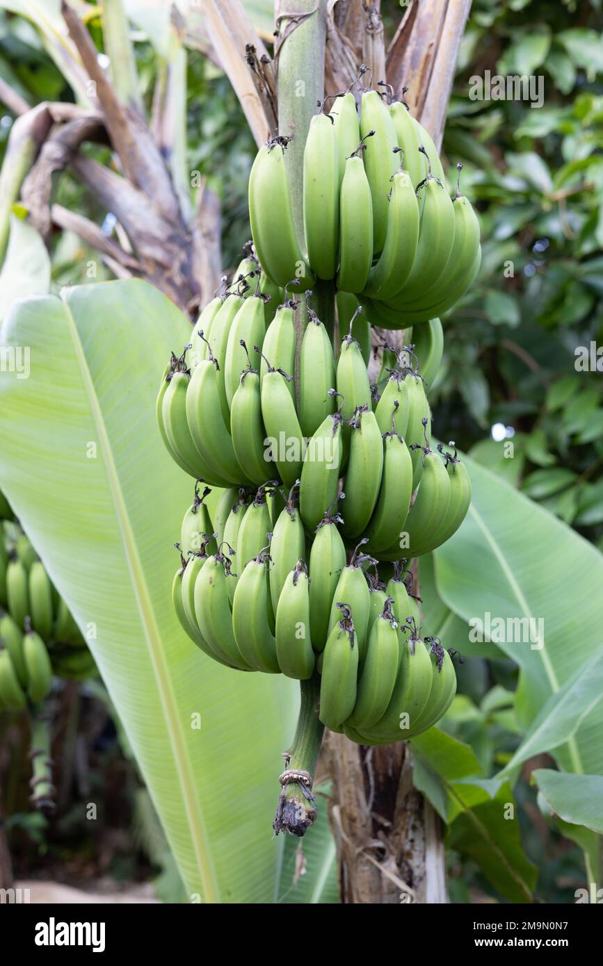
I need the width of the banana bunch at pixel 311,611.
31 cm

I need the width of the green banana at pixel 320,196.
3 cm

Please tell me the depth of the green stem at pixel 302,762 as seen from the camera.
122 cm

Actual length of the green banana at pixel 320,196, please.
17 cm

Find the depth of the green banana at pixel 320,196.
127 cm

